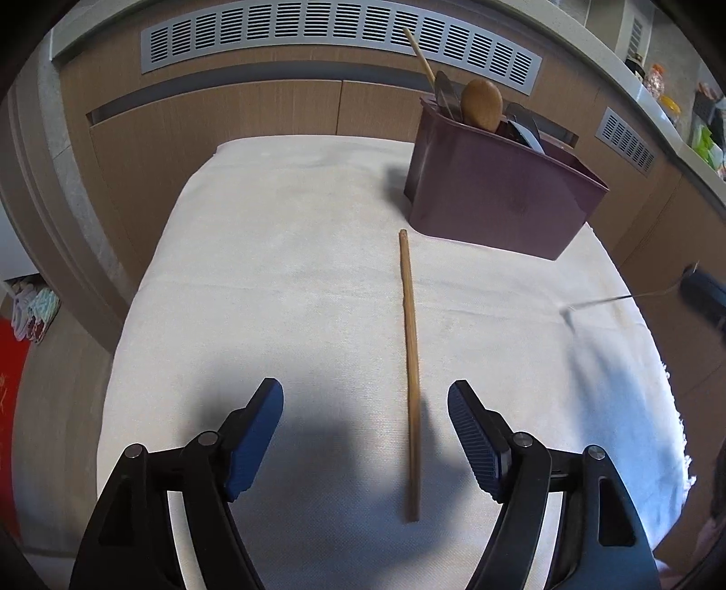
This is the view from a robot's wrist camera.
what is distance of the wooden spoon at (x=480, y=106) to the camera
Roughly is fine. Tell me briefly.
Looks like 13 cm.
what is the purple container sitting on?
it's sitting on the white cloth.
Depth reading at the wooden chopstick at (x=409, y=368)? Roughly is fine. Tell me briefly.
Maybe 16 cm.
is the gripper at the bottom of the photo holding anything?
no, its jaws are open and there's nothing gripped between them.
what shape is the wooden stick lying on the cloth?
it's long, thin and straight.
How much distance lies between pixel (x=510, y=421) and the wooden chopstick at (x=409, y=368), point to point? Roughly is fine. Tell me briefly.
Somewhere around 7 cm.
